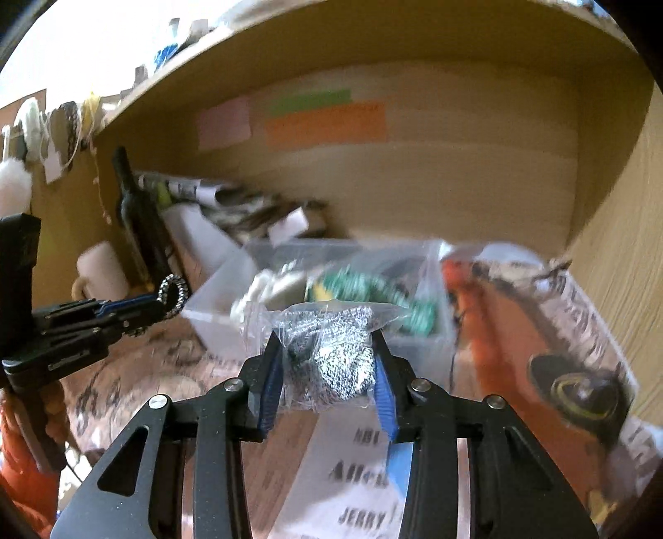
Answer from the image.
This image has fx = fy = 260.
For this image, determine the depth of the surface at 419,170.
around 33.8 cm
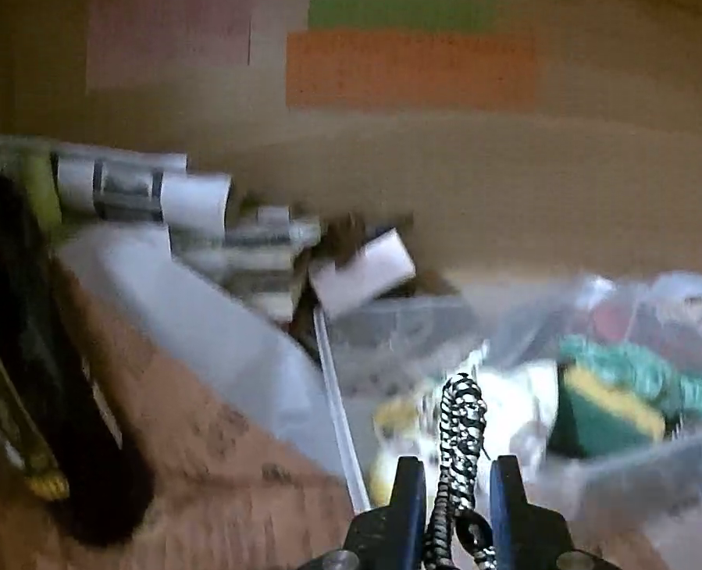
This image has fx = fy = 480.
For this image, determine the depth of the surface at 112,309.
around 23.1 cm
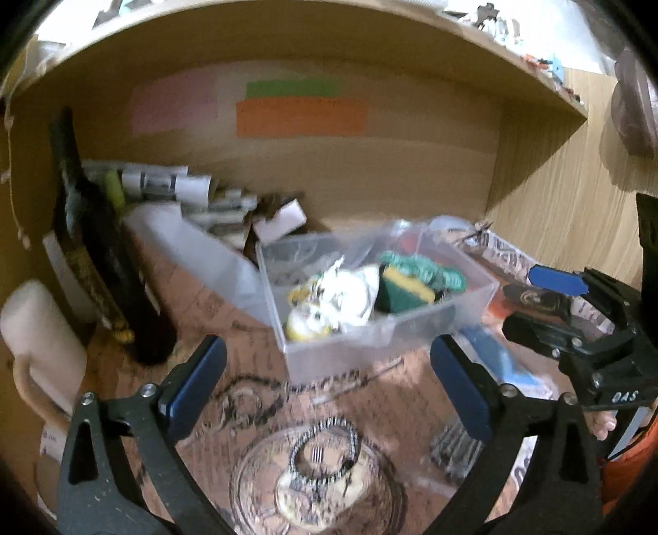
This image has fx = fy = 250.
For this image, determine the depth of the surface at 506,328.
around 12.0 cm
